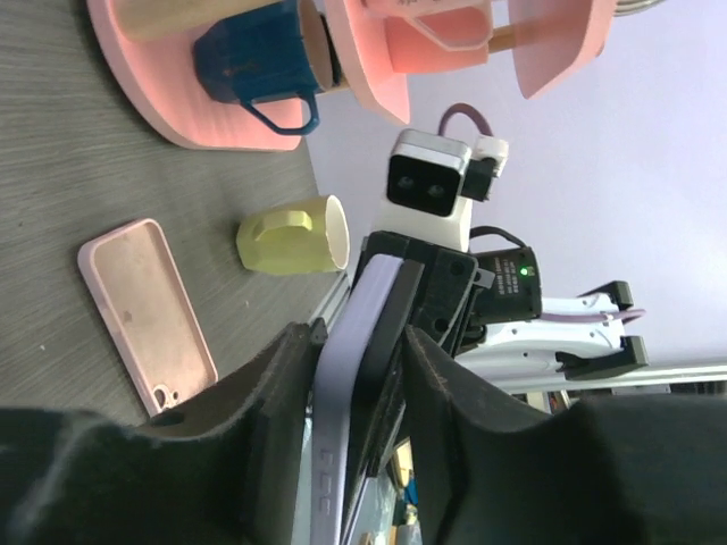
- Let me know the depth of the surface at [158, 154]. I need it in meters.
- 0.387 m.
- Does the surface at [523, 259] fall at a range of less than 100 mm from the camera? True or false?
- False.
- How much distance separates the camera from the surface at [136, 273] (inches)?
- 13.3 in.
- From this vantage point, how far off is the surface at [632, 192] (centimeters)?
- 75.8 cm.
